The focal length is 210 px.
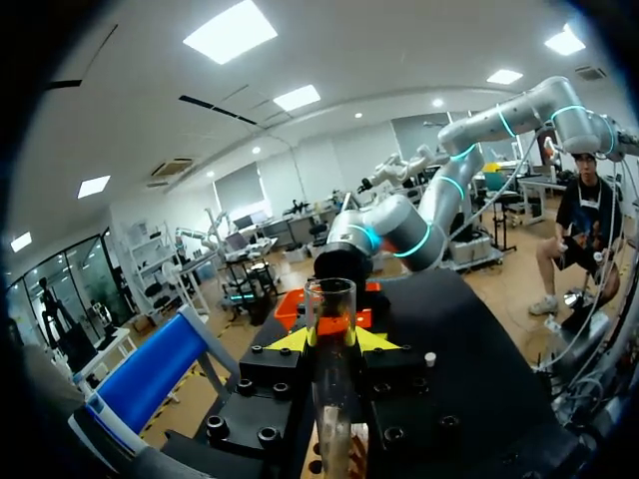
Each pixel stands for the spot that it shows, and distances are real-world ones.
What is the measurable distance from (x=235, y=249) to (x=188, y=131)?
1906 millimetres

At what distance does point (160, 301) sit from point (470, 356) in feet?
10.710

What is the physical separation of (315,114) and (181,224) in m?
4.035

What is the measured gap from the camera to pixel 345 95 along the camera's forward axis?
2.786m

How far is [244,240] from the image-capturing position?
2343 mm

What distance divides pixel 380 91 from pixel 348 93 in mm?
587

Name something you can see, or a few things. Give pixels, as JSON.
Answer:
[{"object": "tube", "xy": [331, 299]}]

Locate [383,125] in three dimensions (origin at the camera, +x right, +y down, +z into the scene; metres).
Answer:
(1.314, -3.053, 4.432)

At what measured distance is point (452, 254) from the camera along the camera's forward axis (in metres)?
1.992

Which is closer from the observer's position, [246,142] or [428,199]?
[428,199]

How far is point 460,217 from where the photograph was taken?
2137mm

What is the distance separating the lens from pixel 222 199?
5456 millimetres

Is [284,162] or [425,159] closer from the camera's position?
[425,159]

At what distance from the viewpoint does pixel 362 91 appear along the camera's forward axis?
2712 millimetres

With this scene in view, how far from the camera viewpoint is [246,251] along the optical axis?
6.600 feet

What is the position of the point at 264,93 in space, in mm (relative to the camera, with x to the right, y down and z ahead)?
(-837, -1988, 2053)

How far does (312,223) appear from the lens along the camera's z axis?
4.022 meters

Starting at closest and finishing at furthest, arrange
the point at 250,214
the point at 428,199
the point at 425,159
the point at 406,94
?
1. the point at 428,199
2. the point at 425,159
3. the point at 406,94
4. the point at 250,214
